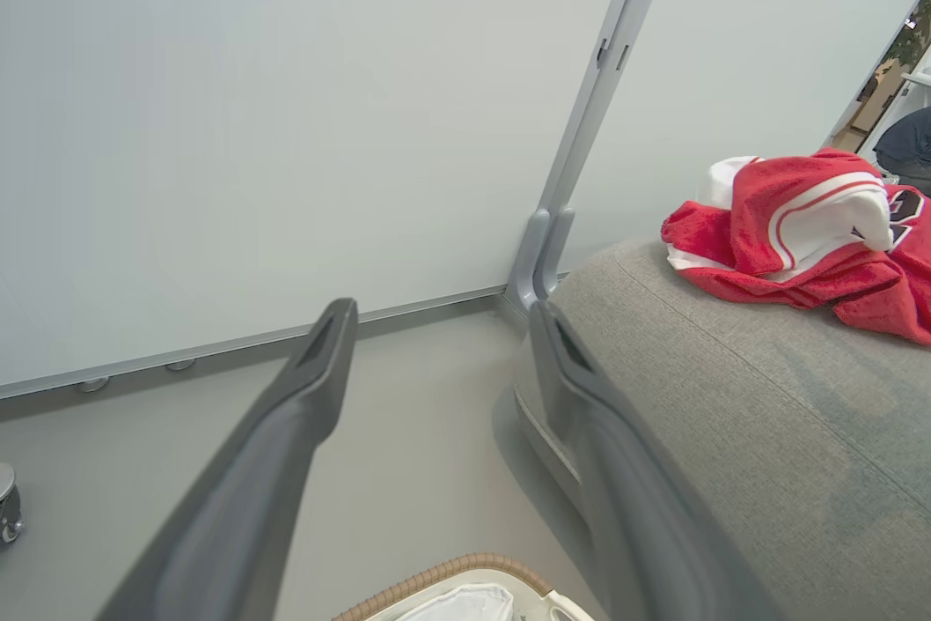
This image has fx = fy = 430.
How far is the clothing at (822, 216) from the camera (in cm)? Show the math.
Real size ≈ 13.1 cm
Edge pixels: (802, 308), (838, 150)
Size in the image = sqrt((838 - 802)^2 + (308 - 150)^2) = 162 px
Depth = focal length * real size / size in the image = 430 * 13.1 / 162 = 34.8 cm
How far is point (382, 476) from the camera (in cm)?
54.4
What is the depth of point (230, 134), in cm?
42.7
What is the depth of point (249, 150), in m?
0.445
